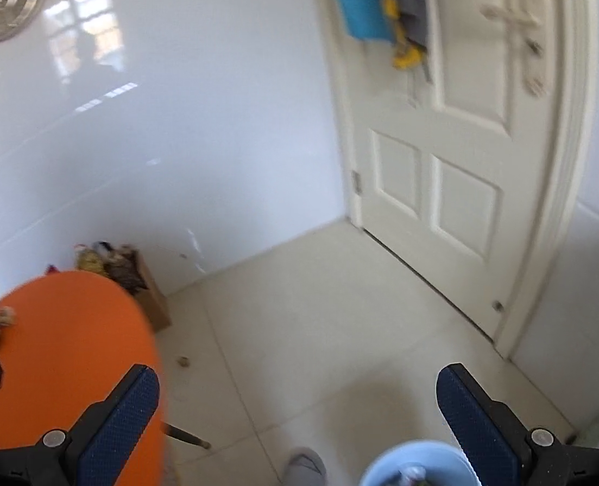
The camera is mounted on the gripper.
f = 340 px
Distance, the spot at (94, 443) to the spot at (364, 324)? (in inches) No need to be exact. 46
From the camera, how far is the spot at (467, 384)? (in inches) No need to be exact. 3
Range to the spot at (480, 266)? (in inches) No need to be exact. 37
Give the depth of the spot at (41, 223) relative to the camera. (in inches) No need to be exact. 40
What depth would a depth sensor at the camera report for the spot at (260, 219)? (in inches) No need to be exact. 59
Need the closer of the spot at (74, 391) and the spot at (364, 324) to the camera. spot at (74, 391)
Straight-line distance, the spot at (260, 219) to the spot at (467, 384)? (in inches) No need to be exact. 57
